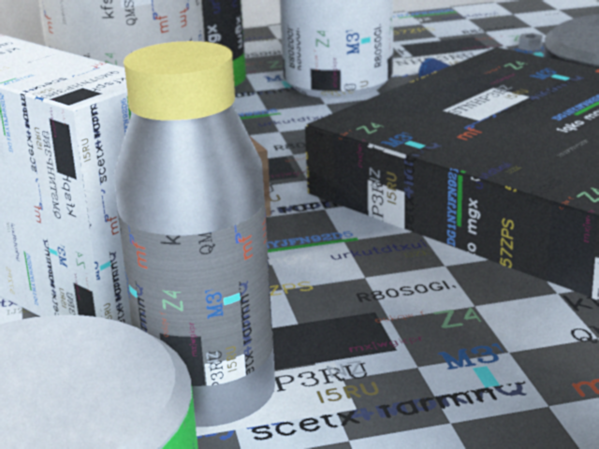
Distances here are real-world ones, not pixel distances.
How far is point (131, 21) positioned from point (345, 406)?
0.231m

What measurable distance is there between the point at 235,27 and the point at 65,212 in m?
0.271

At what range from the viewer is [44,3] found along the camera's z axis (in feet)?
1.679

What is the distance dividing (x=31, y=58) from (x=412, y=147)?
153mm

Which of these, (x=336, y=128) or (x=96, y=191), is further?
(x=336, y=128)

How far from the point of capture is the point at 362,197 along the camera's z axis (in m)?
0.465

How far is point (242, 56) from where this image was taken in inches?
24.69

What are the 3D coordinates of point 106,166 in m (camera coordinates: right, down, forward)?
(-0.062, -0.019, 0.357)

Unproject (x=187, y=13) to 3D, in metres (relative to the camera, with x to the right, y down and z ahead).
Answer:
(-0.052, -0.098, 0.517)

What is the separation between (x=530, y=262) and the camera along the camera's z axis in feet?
1.356

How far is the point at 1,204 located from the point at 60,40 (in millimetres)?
143

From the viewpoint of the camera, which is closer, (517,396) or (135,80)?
(135,80)

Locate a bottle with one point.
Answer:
(197, 226)

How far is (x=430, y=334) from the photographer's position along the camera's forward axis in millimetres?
381

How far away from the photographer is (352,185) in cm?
46.7

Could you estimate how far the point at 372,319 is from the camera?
39.2cm

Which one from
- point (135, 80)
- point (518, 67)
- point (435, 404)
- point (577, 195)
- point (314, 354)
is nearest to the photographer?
point (135, 80)

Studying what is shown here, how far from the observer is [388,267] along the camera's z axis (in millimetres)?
426
